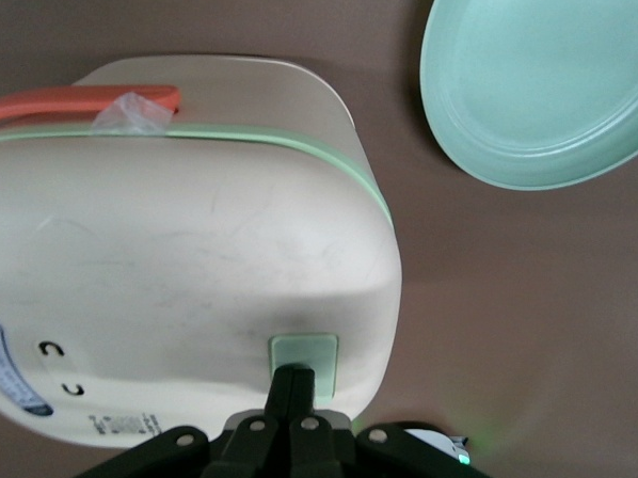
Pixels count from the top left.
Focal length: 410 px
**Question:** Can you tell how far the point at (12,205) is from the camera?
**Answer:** 12.3cm.

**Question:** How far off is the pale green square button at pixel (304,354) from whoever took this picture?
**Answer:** 15.3cm.

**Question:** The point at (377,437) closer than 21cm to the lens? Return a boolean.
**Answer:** True

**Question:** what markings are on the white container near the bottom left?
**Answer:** small dark printed characters and a blue label

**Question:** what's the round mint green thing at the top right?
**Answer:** a plate or shallow dish

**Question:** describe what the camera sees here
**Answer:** A black gripper is in front of a rounded white container with mint green trim and a red-orange handled item on it, with a mint green dish nearby on a brownish surface.

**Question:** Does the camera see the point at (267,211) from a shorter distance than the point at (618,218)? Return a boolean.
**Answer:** True

